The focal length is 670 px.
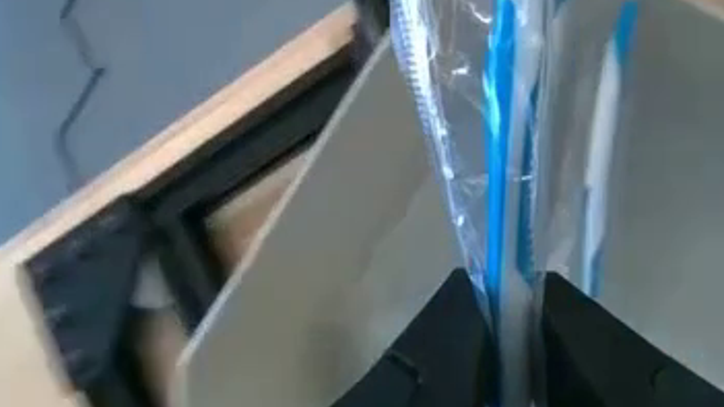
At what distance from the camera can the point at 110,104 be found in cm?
141.5

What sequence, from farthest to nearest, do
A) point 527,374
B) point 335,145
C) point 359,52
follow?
point 359,52 > point 335,145 > point 527,374

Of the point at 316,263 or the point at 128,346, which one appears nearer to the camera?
the point at 316,263

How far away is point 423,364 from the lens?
7.3 cm

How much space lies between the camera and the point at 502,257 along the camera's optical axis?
9.6 cm

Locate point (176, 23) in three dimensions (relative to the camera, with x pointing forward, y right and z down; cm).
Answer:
(138.0, -36.5, -35.8)

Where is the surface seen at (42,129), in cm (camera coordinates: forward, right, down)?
(147.2, -65.8, -15.5)

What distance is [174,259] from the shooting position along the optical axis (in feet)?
0.925

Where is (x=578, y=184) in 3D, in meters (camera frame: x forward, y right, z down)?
(0.210, 0.070, -0.006)

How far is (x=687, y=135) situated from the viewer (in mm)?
222

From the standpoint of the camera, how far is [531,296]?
0.093m

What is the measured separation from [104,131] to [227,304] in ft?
4.317

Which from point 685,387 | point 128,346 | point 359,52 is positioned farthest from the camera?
point 128,346

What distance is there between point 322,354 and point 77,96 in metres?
1.359

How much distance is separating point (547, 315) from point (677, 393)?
2.3cm

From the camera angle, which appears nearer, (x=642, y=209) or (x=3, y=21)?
(x=642, y=209)

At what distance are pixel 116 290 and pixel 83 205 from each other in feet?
0.178

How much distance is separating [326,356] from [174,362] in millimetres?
78

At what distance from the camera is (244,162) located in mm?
280

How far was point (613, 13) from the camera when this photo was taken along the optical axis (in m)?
0.205

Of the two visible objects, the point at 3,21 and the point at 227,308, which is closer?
the point at 227,308

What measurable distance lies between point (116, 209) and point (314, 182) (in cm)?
12.5

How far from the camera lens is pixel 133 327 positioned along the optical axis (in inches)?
11.42
